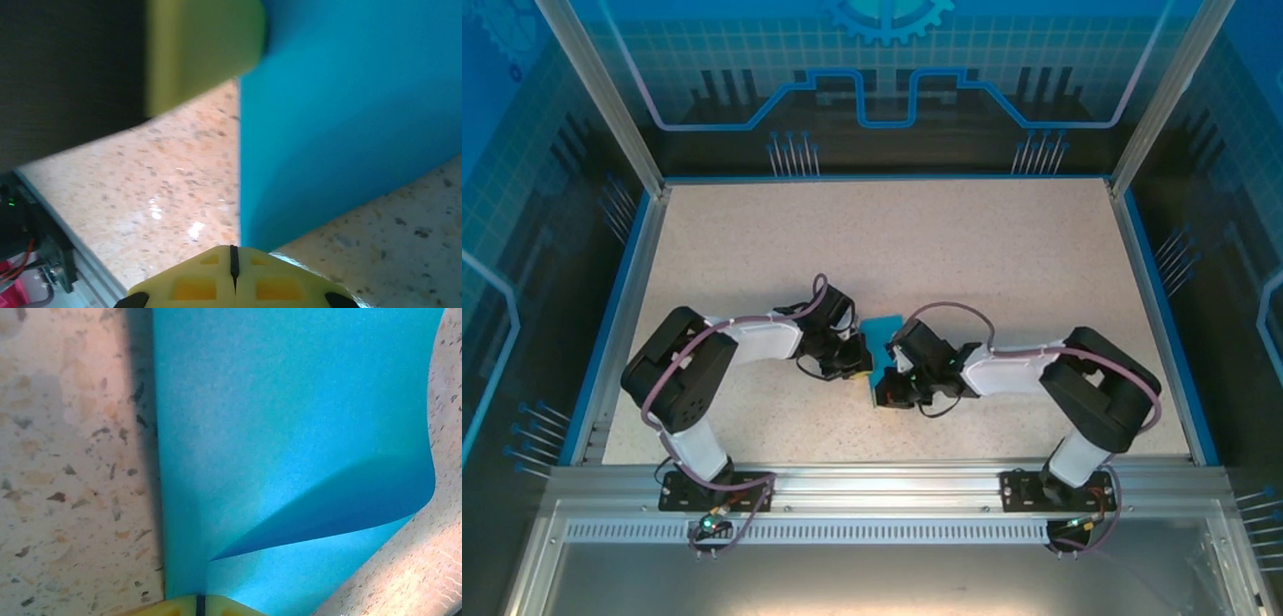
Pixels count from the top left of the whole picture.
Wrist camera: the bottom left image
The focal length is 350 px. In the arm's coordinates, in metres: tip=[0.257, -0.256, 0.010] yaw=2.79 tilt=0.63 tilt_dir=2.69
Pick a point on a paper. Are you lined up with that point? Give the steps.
Paper: at (286, 402)
Where the gripper would land if it went straight down: (195, 607)
Offset right in the picture ≈ 0.026 m
Offset up in the picture ≈ 0.052 m
Picture right, in the arm's axes = (cos(yaw), sin(yaw)) = (cos(2.79), sin(2.79)) = (-0.939, 0.344)
Picture up, in the arm's axes = (-sin(yaw), cos(yaw)) = (-0.344, -0.939)
Move = offset right × picture right + offset up × picture up = 0.026 × (-0.939, 0.344) + 0.052 × (-0.344, -0.939) = (-0.042, -0.040) m
New position = tip + move = (0.257, -0.256) + (-0.042, -0.040) = (0.215, -0.296) m
Distance to move = √((-0.042)² + (-0.040)²) = 0.058 m
Lined up (within 0.02 m)? 0.058 ≥ 0.02, so no
